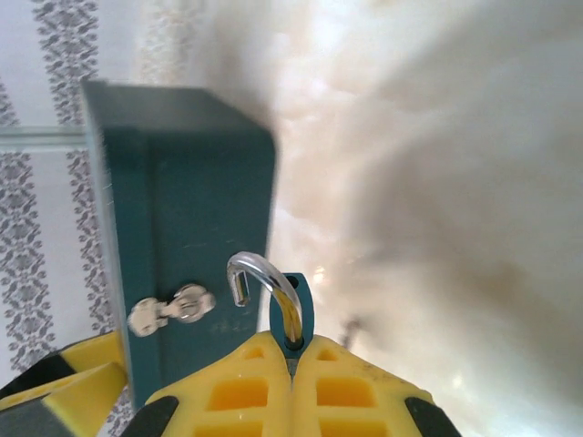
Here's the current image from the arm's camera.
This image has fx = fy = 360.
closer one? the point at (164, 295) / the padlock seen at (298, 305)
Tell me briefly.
The padlock seen at (298, 305), it seems.
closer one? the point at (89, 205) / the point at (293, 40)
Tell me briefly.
The point at (293, 40), it seems.
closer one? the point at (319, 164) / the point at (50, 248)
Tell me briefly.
The point at (319, 164), it seems.
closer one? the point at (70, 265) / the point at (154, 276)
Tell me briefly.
The point at (154, 276), it seems.
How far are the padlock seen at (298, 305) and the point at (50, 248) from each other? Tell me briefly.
Just about 0.778 m.
